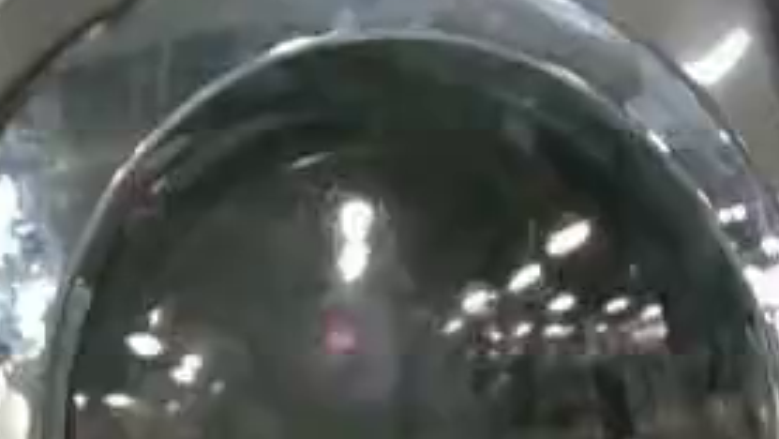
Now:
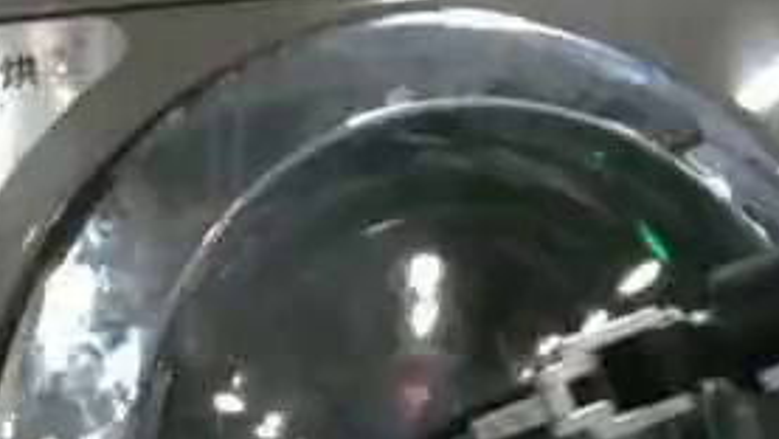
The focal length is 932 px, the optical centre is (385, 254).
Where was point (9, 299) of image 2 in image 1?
out of view
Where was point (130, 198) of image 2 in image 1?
[50, 111]
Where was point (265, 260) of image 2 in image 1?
[193, 184]
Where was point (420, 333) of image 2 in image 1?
[348, 278]
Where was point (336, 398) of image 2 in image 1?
[257, 344]
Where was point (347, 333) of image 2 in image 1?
[274, 265]
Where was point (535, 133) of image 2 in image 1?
[476, 73]
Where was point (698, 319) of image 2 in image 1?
moved
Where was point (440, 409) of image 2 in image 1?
[365, 360]
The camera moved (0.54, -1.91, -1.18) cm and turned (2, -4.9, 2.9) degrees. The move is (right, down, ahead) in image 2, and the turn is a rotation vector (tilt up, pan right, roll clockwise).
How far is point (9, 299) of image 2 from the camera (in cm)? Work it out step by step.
Match in image 1: out of view, so can't triangulate
Depth by eye ≈ 47.7 cm
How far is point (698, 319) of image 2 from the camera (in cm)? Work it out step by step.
Match in image 1: it moved, so can't triangulate
Depth by eye ≈ 34.3 cm
